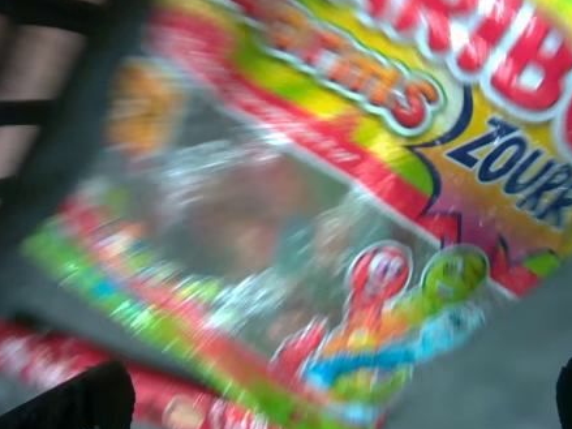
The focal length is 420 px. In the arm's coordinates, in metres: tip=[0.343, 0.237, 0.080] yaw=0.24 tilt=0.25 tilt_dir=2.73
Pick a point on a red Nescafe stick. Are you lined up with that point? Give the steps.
Red Nescafe stick: pixel (50, 356)
Going straight down, the gripper lands at: (380, 282)
Error right in the picture ~ -0.148 m
Error up in the picture ~ -0.050 m
Picture right, in the arm's axes = (cos(yaw), sin(yaw)) = (cos(0.24), sin(0.24)) = (0.971, 0.238)
Picture up, in the arm's axes = (-sin(yaw), cos(yaw)) = (-0.238, 0.971)
Move = error right * picture right + error up * picture up = -0.148 * (0.971, 0.238) + (-0.050) * (-0.238, 0.971) = (-0.132, -0.084) m
Target = tip + move = (0.343, 0.237) + (-0.132, -0.084) = (0.211, 0.153) m
Length of the move = sqrt((-0.132)**2 + (-0.084)**2) = 0.156 m
Lined up (within 0.02 m)? 0.156 >= 0.02, so no
